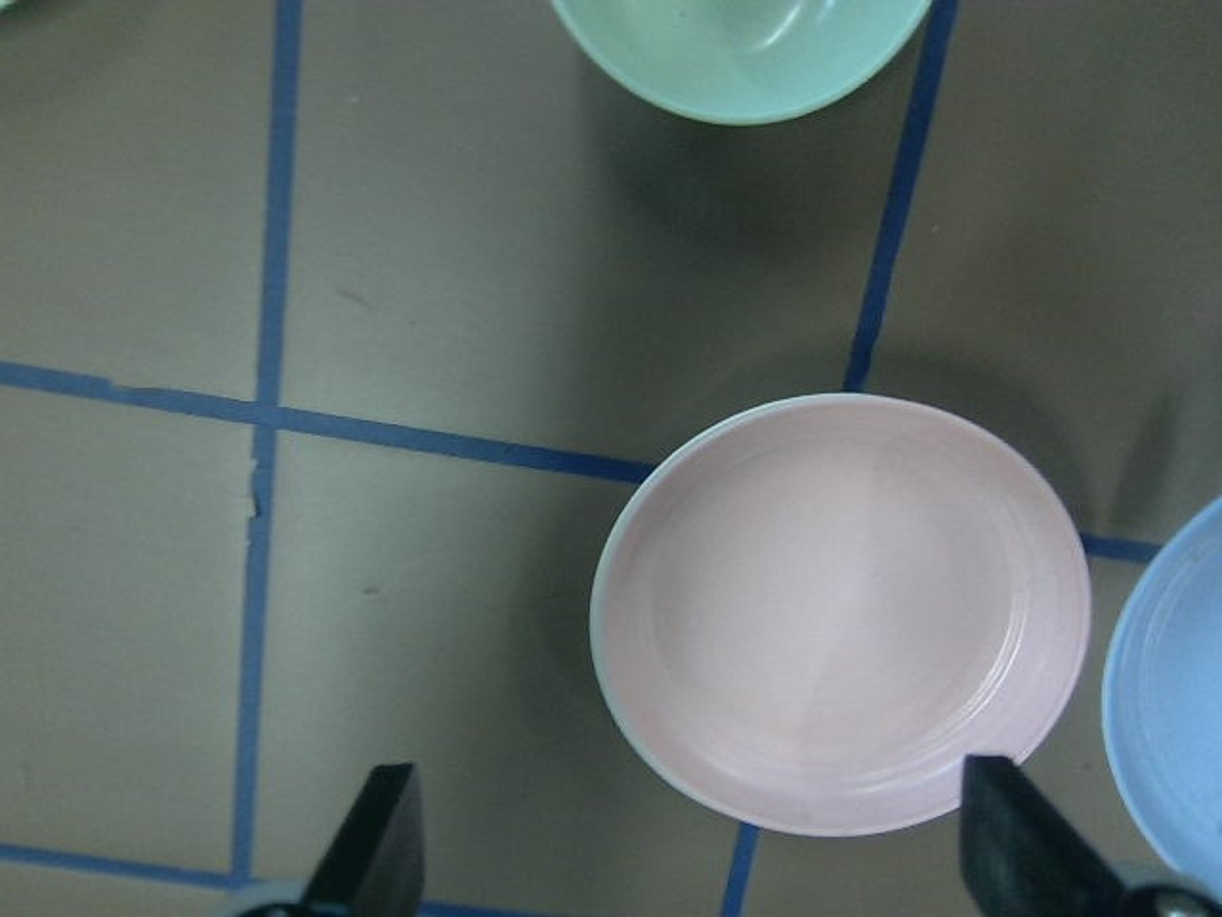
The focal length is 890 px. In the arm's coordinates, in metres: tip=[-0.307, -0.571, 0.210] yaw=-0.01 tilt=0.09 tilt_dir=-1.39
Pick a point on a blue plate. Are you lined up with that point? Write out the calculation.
Blue plate: pixel (1165, 658)
Spot straight below the gripper: (640, 503)
Gap right in the picture ≈ 0.223 m
Gap up in the picture ≈ -0.075 m
Picture right, in the arm's axes = (cos(yaw), sin(yaw)) = (cos(-0.01), sin(-0.01)) = (1.000, -0.010)
Picture up, in the arm's axes = (-sin(yaw), cos(yaw)) = (0.010, 1.000)
Move = gap right × picture right + gap up × picture up = 0.223 × (1.000, -0.010) + (-0.075) × (0.010, 1.000) = (0.222, -0.077) m
Target = tip + move = (-0.307, -0.571) + (0.222, -0.077) = (-0.085, -0.648) m
Length of the move = √(0.222² + (-0.077)²) = 0.235 m
Lined up (within 0.02 m)? 0.235 ≥ 0.02, so no
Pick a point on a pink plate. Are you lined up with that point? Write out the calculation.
Pink plate: pixel (842, 606)
Spot straight below the gripper: (640, 503)
Gap right in the picture ≈ 0.090 m
Gap up in the picture ≈ -0.056 m
Picture right, in the arm's axes = (cos(yaw), sin(yaw)) = (cos(-0.01), sin(-0.01)) = (1.000, -0.010)
Picture up, in the arm's axes = (-sin(yaw), cos(yaw)) = (0.010, 1.000)
Move = gap right × picture right + gap up × picture up = 0.090 × (1.000, -0.010) + (-0.056) × (0.010, 1.000) = (0.089, -0.057) m
Target = tip + move = (-0.307, -0.571) + (0.089, -0.057) = (-0.218, -0.628) m
Length of the move = √(0.089² + (-0.057)²) = 0.106 m
Lined up (within 0.02 m)? 0.106 ≥ 0.02, so no
